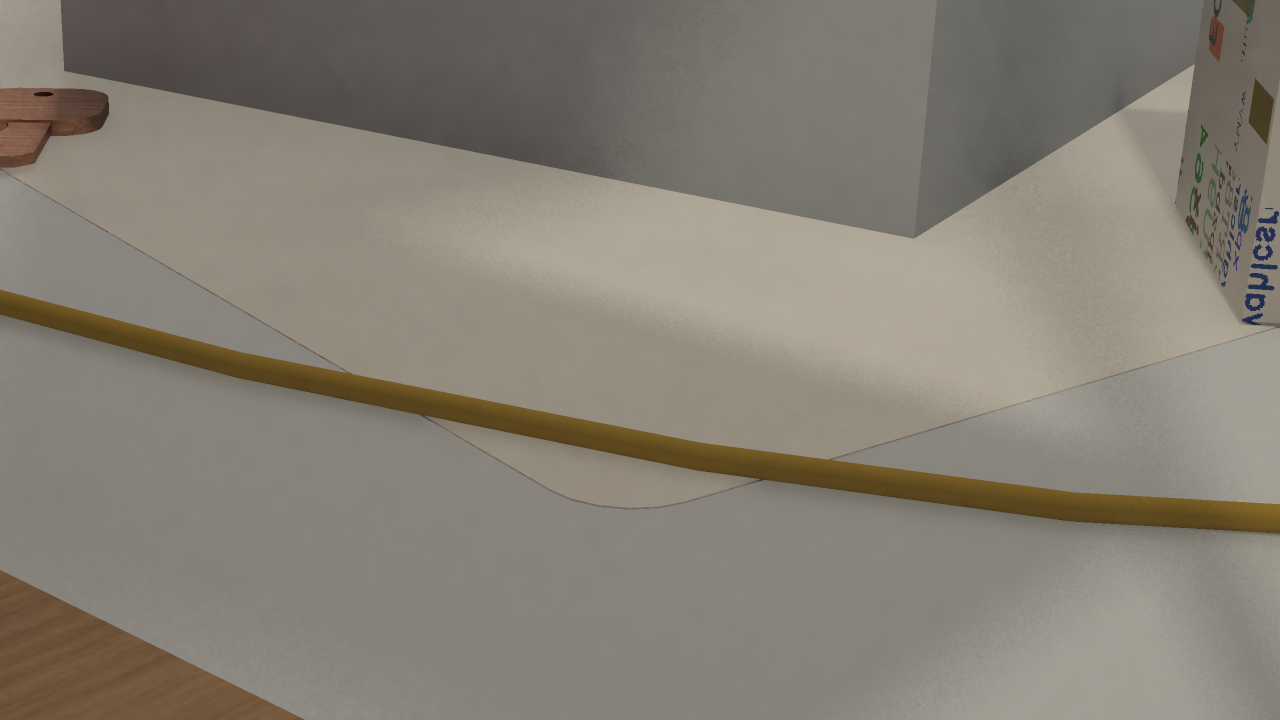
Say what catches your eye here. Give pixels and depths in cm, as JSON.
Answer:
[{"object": "key", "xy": [45, 119], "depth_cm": 40.4}]

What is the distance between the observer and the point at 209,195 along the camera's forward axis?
0.37 m

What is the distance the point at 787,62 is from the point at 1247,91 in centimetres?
7.9

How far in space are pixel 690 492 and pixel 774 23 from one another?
13.3 cm

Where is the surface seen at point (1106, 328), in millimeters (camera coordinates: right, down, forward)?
(73, -5, 326)

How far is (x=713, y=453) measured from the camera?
0.27m

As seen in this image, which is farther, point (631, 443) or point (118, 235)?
point (118, 235)

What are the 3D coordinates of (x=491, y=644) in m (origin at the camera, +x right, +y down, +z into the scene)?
(-0.016, 0.030, 0.222)

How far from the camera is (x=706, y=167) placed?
0.38 meters

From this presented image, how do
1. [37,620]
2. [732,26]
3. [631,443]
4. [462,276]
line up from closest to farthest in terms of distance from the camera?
[37,620] < [631,443] < [462,276] < [732,26]

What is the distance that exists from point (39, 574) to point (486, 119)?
0.623 ft

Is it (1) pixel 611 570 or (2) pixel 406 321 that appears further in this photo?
(2) pixel 406 321

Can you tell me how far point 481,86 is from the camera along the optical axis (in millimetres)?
403

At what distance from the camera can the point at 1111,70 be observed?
454 millimetres

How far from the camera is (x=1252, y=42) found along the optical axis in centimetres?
33.7

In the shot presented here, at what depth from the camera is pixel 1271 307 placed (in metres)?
0.33

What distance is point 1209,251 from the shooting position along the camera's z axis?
359mm

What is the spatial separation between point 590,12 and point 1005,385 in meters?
0.12
